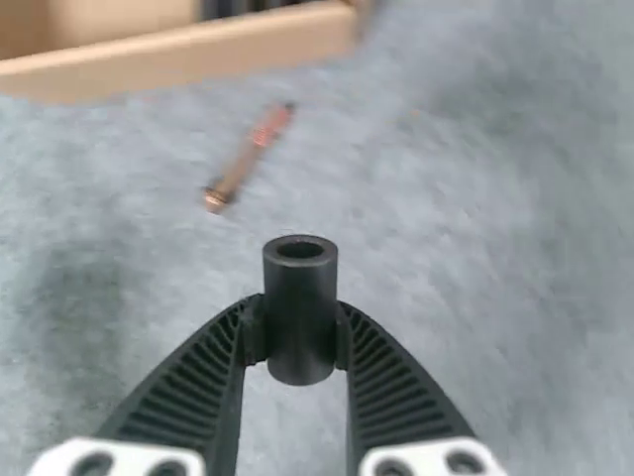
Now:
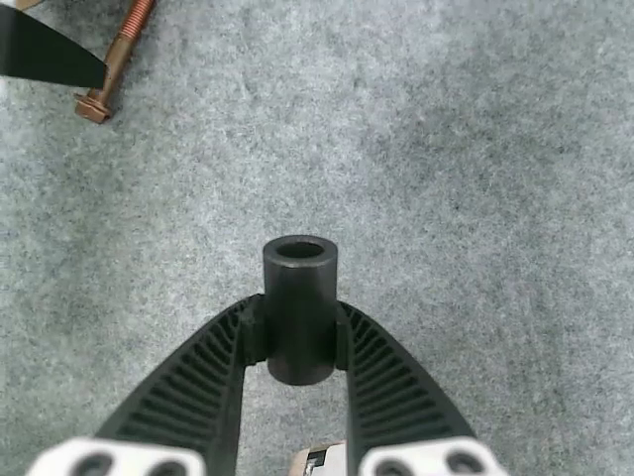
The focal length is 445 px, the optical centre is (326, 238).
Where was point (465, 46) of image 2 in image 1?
[547, 231]
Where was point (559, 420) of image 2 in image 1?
out of view
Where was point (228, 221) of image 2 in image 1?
hidden
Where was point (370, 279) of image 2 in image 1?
hidden
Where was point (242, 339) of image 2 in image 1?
on the gripper
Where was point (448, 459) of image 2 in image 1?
on the gripper
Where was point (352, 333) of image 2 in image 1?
on the gripper
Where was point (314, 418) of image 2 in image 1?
out of view
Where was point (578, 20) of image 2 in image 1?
out of view
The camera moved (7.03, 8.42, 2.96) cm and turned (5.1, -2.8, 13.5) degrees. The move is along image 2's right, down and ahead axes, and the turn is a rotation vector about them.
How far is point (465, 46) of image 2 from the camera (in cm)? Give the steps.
Same point in image 1: (547, 231)
Lens distortion: small
With the camera's turn undone = (547, 231) rotated by (-5.1, 2.8, -13.5) degrees = (571, 215)
Parallax in y = 215 - 46 = 169 px
Pixels from centre = 215 - 238 = -23 px
Depth = (focal length * move down - pixels from centre * move ahead) / parallax = (445 * 8.42 - (-23) * 2.96) / 169 = (3746.9 - (-68.08)) / 169 = 3814.98 / 169 = 22.6 cm
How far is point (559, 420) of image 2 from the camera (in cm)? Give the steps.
Same point in image 1: out of view, so can't triangulate
Depth ≈ 22.6 cm
